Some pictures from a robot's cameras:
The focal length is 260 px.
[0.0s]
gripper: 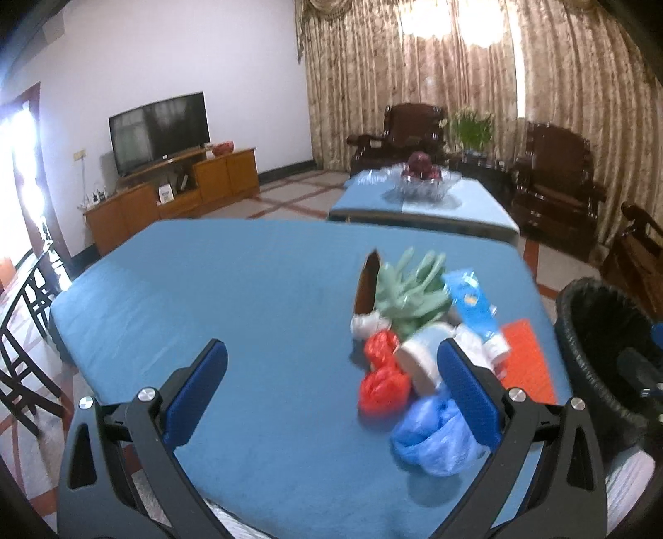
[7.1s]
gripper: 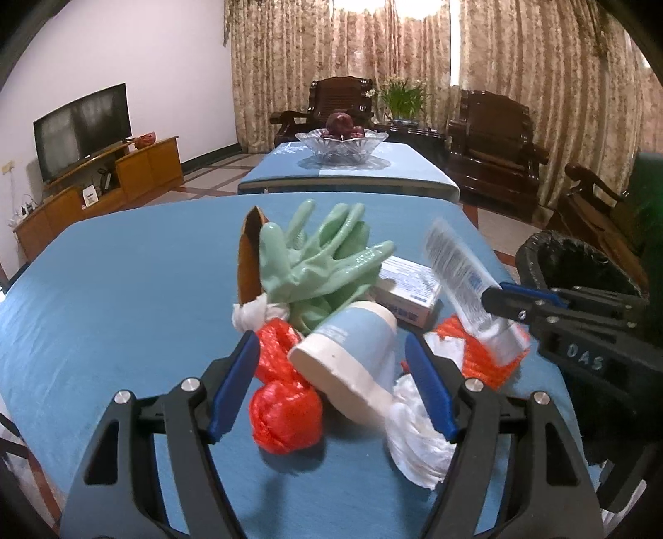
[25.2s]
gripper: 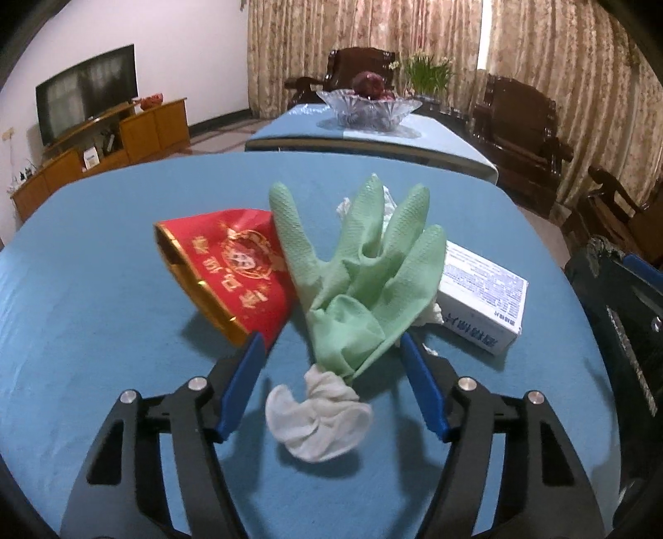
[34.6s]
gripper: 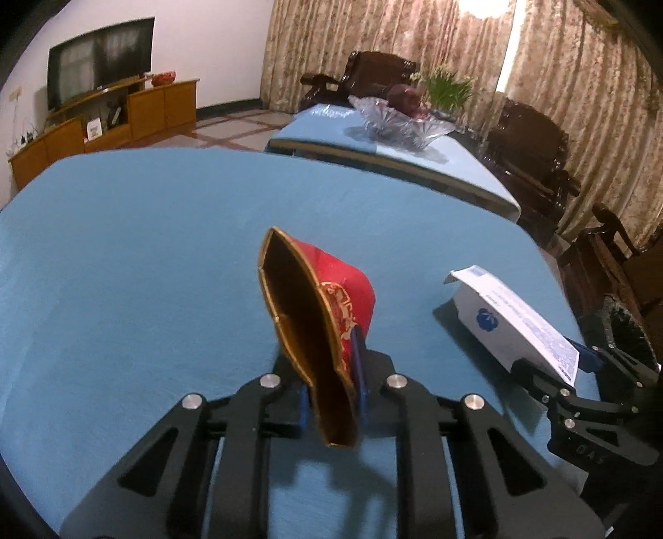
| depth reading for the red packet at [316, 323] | 9.0 centimeters |
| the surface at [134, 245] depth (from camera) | 19.6 centimeters |
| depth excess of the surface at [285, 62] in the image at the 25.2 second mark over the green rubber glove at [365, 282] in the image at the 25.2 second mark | 230.6 centimeters |
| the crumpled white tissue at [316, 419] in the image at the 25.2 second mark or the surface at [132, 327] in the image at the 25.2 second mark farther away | The surface at [132, 327] in the image at the 25.2 second mark |
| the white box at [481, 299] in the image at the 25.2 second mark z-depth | 14.0 centimeters |
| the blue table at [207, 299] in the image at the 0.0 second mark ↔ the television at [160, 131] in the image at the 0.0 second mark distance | 267.3 centimeters |
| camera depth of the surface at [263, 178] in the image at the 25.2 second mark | 32.1 centimeters |
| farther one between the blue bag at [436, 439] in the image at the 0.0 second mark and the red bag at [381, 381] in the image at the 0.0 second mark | The red bag |
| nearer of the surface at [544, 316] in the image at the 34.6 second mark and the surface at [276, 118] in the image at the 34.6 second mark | The surface at [544, 316] in the image at the 34.6 second mark |
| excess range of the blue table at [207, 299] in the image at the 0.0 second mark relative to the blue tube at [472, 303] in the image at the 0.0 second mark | 14.9 centimeters |
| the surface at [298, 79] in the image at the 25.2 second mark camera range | 184.1 centimeters |
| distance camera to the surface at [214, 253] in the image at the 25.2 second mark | 13.4 centimeters |
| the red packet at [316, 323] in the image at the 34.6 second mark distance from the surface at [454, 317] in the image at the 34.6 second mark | 15.2 centimeters |
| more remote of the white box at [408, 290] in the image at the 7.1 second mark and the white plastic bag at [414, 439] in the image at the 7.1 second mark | The white box |
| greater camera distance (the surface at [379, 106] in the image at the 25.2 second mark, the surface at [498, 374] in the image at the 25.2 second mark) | The surface at [379, 106] in the image at the 25.2 second mark |
